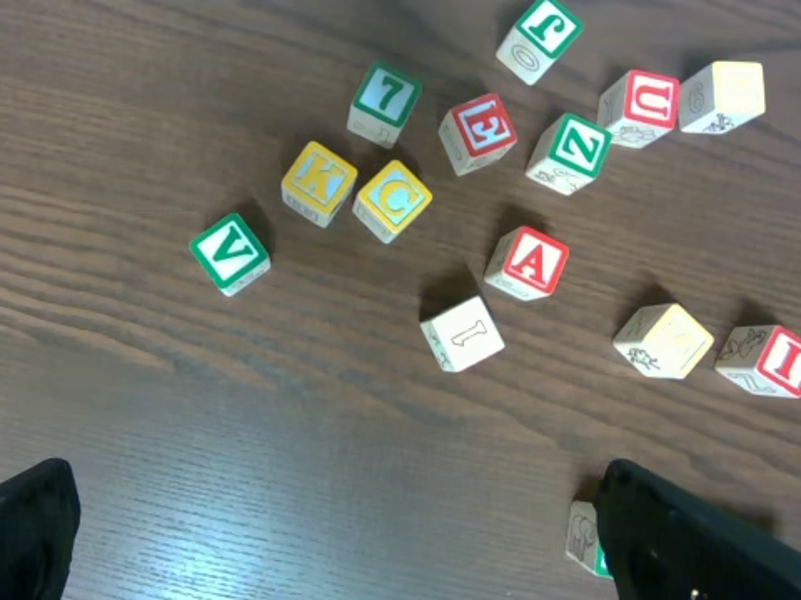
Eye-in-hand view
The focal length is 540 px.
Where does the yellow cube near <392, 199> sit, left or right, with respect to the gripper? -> right
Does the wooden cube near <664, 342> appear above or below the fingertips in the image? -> above
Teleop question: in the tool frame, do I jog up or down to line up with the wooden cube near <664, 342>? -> down
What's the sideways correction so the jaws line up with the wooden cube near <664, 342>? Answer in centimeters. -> 17.6 cm to the right
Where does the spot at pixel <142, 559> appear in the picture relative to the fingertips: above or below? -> below
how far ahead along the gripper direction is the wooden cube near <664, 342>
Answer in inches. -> ~6.9 in
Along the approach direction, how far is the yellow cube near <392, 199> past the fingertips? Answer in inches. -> ~8.2 in
